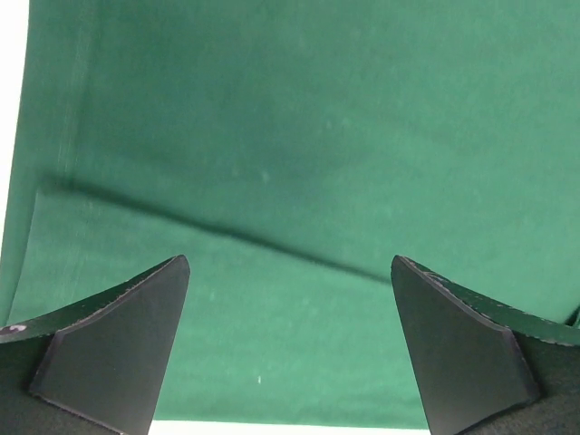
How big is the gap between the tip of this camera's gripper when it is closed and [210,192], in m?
0.06

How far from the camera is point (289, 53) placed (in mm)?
162

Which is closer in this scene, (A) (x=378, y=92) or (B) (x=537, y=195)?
(A) (x=378, y=92)

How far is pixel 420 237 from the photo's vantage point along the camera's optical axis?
22.4cm

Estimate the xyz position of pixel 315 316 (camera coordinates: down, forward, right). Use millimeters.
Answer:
(60, 229, 19)

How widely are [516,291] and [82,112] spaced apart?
0.30m

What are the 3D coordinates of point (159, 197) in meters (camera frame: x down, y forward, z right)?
(-0.012, 0.173, -0.061)

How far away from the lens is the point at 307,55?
0.537 ft

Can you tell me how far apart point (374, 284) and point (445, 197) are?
69mm

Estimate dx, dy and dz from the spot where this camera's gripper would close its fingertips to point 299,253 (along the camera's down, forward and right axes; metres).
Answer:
(0.000, 0.057, 0.010)

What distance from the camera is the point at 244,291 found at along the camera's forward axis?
207mm

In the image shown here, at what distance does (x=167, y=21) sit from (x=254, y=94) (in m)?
0.04

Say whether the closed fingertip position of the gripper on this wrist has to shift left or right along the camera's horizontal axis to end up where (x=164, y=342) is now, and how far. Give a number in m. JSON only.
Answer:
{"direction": "left", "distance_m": 0.040}

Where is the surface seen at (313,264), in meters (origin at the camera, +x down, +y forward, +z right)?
(0.024, 0.212, 0.016)

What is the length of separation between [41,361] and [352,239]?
169 mm

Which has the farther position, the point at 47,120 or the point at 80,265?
the point at 80,265

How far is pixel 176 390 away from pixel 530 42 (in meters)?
0.28

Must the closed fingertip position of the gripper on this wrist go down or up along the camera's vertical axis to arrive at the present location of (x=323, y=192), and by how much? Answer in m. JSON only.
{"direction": "up", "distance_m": 0.034}

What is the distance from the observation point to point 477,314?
0.279 feet

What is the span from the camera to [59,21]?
0.14 metres

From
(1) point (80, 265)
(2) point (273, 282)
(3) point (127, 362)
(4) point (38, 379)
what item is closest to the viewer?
(4) point (38, 379)

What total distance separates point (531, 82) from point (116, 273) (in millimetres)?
246

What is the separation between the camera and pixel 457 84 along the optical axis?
7.37 inches

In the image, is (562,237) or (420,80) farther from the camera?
(562,237)

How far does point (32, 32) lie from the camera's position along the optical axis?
13.7 centimetres

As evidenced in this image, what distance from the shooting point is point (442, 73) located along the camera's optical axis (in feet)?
0.60

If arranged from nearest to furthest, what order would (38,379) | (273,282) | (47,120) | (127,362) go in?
(38,379) < (127,362) < (47,120) < (273,282)
